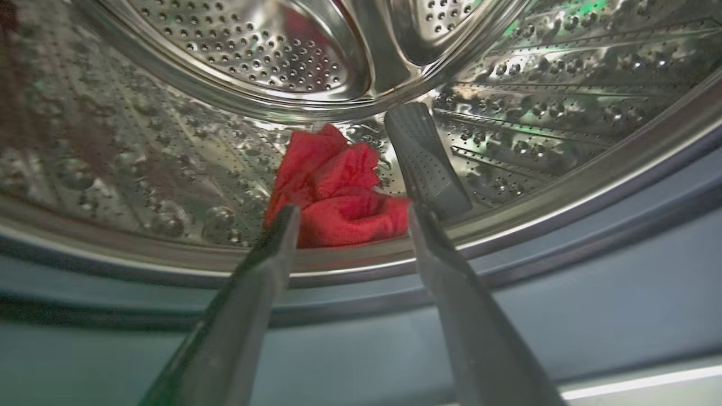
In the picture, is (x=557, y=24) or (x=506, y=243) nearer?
(x=506, y=243)

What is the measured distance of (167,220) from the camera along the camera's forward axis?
15.8 centimetres

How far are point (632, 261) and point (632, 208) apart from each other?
0.099 feet

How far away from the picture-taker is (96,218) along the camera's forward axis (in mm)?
123

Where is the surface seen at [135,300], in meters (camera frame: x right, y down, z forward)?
(-0.097, 0.045, 0.118)

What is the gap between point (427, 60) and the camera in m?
0.400

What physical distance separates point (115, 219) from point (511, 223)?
0.238m

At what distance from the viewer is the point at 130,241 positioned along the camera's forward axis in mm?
128

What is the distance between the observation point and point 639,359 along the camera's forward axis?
0.126 metres

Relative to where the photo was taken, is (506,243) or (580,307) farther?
(506,243)

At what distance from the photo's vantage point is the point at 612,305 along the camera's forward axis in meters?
0.143

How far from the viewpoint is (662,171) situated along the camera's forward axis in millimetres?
148

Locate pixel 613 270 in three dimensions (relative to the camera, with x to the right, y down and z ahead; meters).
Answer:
(0.141, 0.042, 0.149)

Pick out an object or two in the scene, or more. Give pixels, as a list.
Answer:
- red garment (338, 192)
- drum (168, 168)

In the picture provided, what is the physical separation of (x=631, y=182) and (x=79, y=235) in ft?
0.913

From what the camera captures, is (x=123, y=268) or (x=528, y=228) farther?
(x=528, y=228)

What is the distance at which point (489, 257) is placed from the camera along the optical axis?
193mm

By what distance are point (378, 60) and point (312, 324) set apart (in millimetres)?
353
